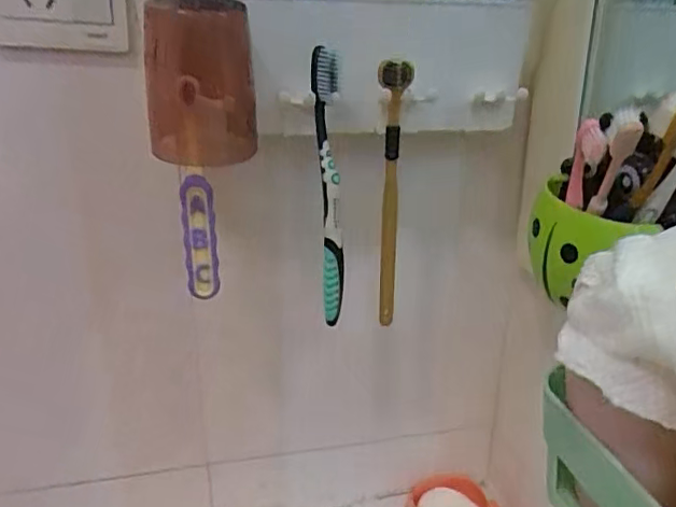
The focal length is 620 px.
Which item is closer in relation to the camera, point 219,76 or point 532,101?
point 219,76

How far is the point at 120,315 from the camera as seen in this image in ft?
1.717

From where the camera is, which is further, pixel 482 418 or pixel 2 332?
pixel 482 418

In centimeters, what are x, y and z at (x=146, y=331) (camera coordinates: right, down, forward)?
(-15.8, 6.5, 53.2)

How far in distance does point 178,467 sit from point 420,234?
309mm

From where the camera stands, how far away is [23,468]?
1.827ft

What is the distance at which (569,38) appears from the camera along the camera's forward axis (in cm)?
46.4

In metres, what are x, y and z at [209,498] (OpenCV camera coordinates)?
(-0.122, 0.234, 0.599)

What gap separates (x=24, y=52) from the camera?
1.433 feet

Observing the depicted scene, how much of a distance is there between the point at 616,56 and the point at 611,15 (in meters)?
0.035

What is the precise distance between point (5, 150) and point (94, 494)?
0.312 metres

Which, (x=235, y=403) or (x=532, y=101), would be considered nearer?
(x=532, y=101)

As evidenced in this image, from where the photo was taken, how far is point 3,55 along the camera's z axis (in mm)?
439

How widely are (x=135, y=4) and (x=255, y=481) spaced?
42.8 cm

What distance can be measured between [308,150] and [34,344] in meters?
0.283

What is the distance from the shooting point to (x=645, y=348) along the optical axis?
216 millimetres

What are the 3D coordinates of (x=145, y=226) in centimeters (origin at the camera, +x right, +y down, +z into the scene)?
(-14.2, -2.0, 47.6)

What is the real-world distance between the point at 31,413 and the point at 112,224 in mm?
193

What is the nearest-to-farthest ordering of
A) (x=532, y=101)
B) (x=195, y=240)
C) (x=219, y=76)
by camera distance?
1. (x=219, y=76)
2. (x=195, y=240)
3. (x=532, y=101)

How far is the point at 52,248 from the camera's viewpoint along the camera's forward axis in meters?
0.494

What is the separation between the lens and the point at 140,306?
0.521 m

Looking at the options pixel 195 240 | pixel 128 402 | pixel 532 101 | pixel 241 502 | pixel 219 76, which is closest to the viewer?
pixel 219 76

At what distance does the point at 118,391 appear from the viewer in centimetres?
55.1
